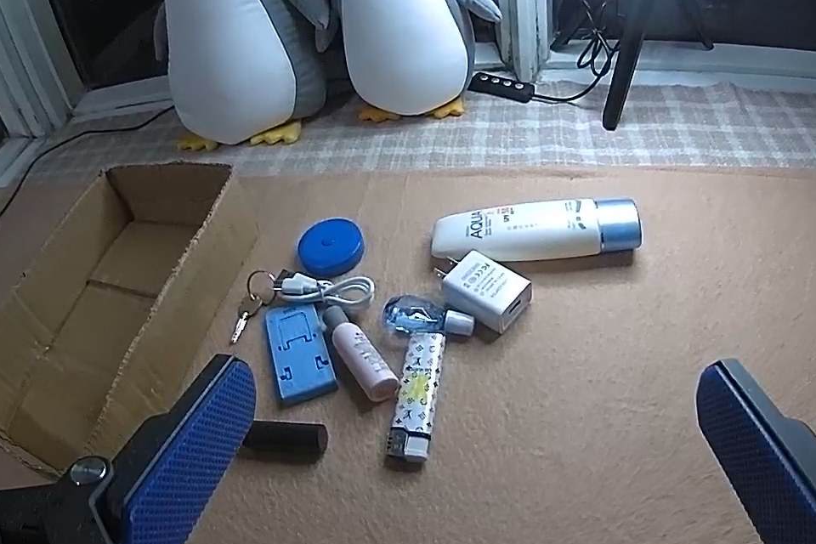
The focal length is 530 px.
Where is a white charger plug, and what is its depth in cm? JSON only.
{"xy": [482, 287], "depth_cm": 32.2}
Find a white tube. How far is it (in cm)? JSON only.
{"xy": [581, 226], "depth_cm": 34.6}
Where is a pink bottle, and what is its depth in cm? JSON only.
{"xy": [350, 341], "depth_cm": 30.4}
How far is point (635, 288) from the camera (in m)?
0.339
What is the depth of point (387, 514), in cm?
24.1
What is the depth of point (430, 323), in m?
0.317
